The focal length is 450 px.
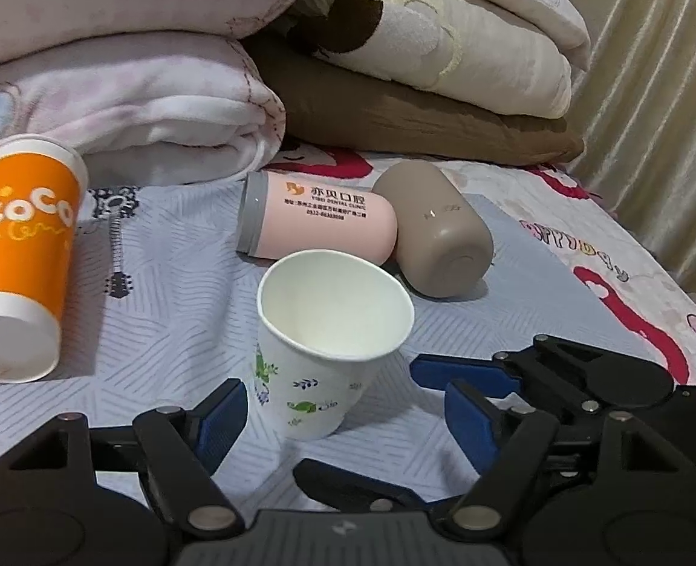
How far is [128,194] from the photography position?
317 mm

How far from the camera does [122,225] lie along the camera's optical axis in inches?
11.77

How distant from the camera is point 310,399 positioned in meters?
0.19

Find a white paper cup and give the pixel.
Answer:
[324, 351]

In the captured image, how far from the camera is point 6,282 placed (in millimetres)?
163

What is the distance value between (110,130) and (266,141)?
5.83 inches

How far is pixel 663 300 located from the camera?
1.930ft

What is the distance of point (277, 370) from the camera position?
185mm

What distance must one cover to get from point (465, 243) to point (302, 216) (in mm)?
117

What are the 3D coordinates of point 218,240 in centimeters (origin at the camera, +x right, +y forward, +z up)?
(-9.5, 32.3, 3.1)

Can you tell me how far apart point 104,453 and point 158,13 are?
0.33m

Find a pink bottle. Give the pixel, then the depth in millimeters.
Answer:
[318, 217], 300 millimeters

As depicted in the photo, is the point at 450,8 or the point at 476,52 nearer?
the point at 450,8

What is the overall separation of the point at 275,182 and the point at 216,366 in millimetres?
129

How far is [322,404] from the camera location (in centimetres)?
19.7

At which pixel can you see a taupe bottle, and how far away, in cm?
(439, 236), 31.3 cm

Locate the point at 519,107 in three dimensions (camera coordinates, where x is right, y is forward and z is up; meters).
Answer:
(0.276, 0.651, 0.281)

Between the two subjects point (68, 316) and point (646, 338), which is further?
point (646, 338)

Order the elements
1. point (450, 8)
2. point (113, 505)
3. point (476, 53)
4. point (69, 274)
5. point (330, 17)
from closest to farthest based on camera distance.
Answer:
1. point (113, 505)
2. point (69, 274)
3. point (330, 17)
4. point (450, 8)
5. point (476, 53)

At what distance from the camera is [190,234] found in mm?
319
